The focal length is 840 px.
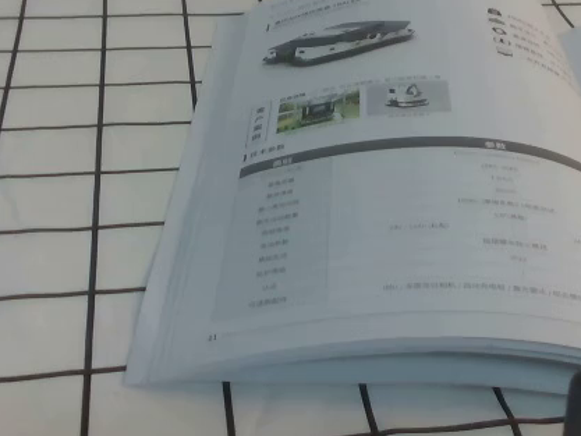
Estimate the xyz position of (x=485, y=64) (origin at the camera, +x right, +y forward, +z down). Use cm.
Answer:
(9.6, 41.3, -7.5)

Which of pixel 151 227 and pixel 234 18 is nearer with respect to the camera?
pixel 151 227

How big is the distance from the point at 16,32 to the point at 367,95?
229 millimetres

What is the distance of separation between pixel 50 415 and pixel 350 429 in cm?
10.3

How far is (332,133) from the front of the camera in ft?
1.242

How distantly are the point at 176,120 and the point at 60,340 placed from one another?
153 millimetres

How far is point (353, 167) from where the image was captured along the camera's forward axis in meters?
0.359

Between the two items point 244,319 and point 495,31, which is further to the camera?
point 495,31

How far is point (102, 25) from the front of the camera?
510 millimetres

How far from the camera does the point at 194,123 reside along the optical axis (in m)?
0.427

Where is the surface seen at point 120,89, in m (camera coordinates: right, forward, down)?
(-0.092, 0.456, -0.069)

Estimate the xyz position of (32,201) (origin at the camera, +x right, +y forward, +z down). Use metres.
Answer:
(-0.116, 0.383, -0.008)

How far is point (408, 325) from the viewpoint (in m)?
0.297

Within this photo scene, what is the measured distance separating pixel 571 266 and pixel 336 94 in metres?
0.143

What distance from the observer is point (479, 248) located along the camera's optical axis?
12.62 inches

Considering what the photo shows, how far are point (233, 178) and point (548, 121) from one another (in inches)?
5.82

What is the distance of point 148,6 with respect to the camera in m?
0.530

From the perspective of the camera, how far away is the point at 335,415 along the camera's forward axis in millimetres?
291

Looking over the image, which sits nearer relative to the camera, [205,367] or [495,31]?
[205,367]

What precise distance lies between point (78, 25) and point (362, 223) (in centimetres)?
26.0

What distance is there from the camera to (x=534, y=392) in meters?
0.298
